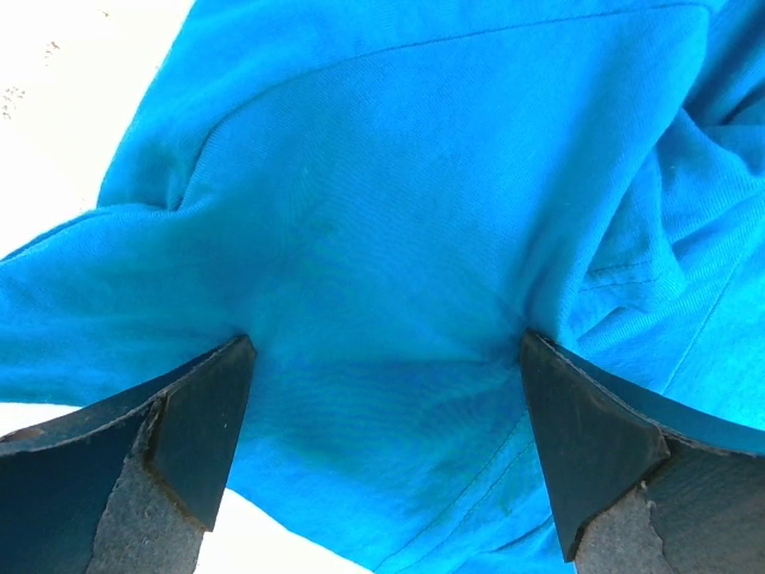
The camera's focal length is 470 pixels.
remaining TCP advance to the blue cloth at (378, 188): 0.8 in
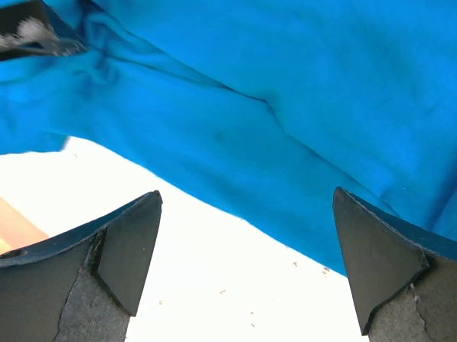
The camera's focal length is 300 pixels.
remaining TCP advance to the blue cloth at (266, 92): 4.2 in
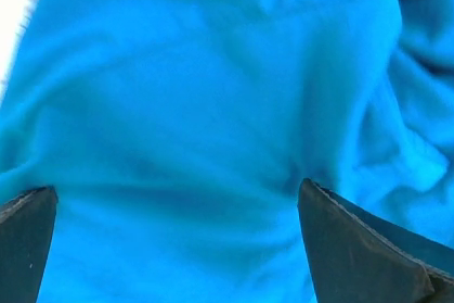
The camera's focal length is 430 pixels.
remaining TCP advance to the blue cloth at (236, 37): 1.0 in
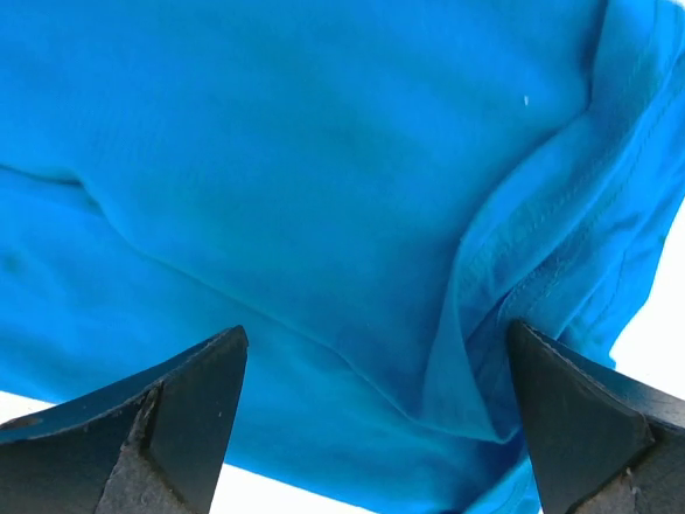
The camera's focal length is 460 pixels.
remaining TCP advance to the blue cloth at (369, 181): 1.3 in
